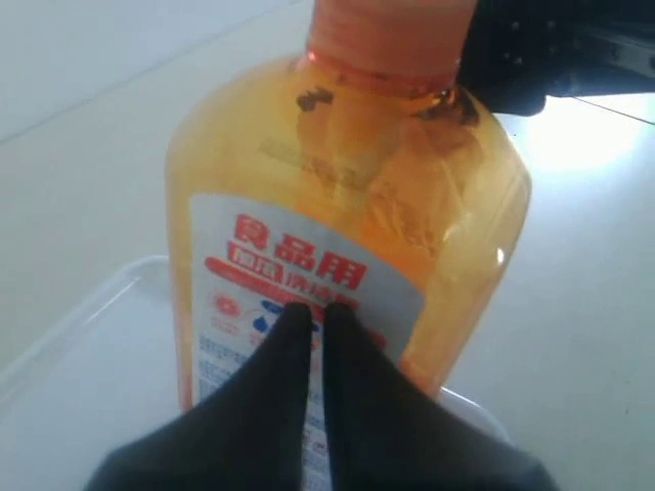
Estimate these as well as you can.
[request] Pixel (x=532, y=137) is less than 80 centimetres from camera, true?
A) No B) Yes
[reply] B
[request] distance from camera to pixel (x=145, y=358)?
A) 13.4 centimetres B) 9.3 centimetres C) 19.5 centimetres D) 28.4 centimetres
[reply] D
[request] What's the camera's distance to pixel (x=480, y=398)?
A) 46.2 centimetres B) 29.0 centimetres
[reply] B
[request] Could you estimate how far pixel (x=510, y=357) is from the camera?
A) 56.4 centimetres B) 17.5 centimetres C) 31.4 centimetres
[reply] C
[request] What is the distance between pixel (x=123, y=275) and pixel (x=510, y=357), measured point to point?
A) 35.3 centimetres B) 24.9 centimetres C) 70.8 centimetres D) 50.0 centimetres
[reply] B
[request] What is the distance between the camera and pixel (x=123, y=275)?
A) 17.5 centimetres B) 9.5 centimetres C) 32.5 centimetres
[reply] C
